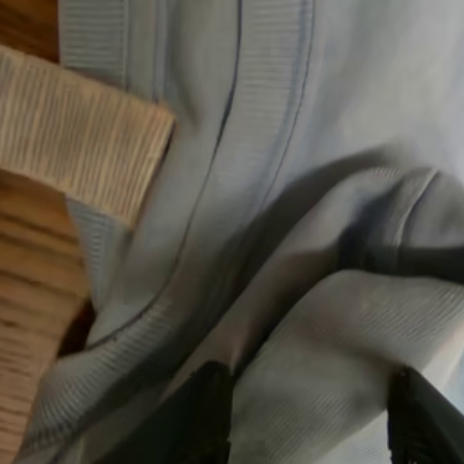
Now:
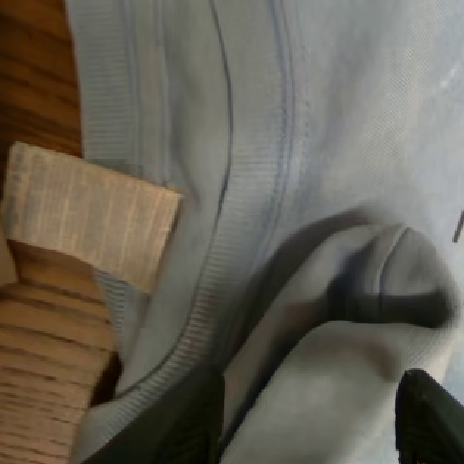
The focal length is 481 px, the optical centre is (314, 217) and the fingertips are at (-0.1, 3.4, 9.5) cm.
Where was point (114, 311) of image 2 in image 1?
[89, 249]
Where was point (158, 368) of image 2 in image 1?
[138, 318]
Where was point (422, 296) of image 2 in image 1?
[452, 249]
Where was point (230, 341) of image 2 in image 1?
[224, 290]
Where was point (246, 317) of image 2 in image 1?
[244, 264]
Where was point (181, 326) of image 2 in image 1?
[168, 269]
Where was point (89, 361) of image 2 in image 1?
[57, 307]
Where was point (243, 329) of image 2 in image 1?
[240, 277]
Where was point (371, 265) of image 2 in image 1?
[394, 212]
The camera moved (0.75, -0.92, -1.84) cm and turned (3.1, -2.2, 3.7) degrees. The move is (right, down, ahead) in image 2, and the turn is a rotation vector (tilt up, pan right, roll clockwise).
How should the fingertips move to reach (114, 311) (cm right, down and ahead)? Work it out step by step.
Same point in image 1: (89, 249)
Lens distortion: small
Corrected for the turn = (89, 249) rotated by (-3.1, 2.2, -3.7) degrees = (113, 288)
Parallax in y = 288 - 311 = -23 px
Pixels from centre = 288 - 217 = 71 px
Depth = (focal length * move down - pixels from centre * move ahead) / parallax = (481 * (-0.92) - 71 * (-1.84)) / (-23) = (-442.52 - (-130.64)) / (-23) = -311.88 / (-23) = 13.6 cm
Right of the camera = (x - centre x) * depth / focal length = (114 - 314) * 13.6 / 481 = -5.7 cm
Down from the camera = (y - centre y) * depth / focal length = (311 - 217) * 13.6 / 481 = 2.7 cm
From the fingertips = (right, down, depth) - fingertips = (-5.7, 2.7, 13.6) - (-0.1, 3.4, 9.5) = (-5.6, -0.7, 4.1) cm
Between the fingers? no
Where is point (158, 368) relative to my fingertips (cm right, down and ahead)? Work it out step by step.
Same point in image 1: (138, 318)
Lens distortion: small, but there's too little parallax to triangulate reliably
Depth ≈ 13.2 cm
Right of the camera = (x - centre x) * depth / focal length = (158 - 314) * 13.2 / 481 = -4.3 cm
Down from the camera = (y - centre y) * depth / focal length = (368 - 217) * 13.2 / 481 = 4.1 cm
From the fingertips = (right, down, depth) - fingertips = (-4.3, 4.1, 13.2) - (-0.1, 3.4, 9.5) = (-4.2, 0.7, 3.7) cm
Between the fingers? no
